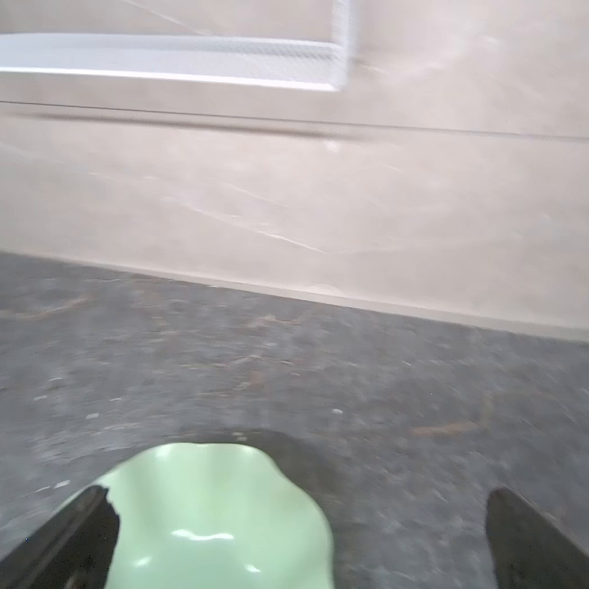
Am I supposed to move up or down in my camera frame to point at the bowl at (214, 536)? Return JSON.
Answer:
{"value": "down"}
Identify whether the bowl at (214, 536) is left or right of the gripper in the image. Return JSON.
Answer:
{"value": "left"}
Along the gripper's forward direction, how far do the fingertips have left to the bowl at (214, 536)? [cm] A rough figure will do. Return JSON.
Answer:
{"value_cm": 13}
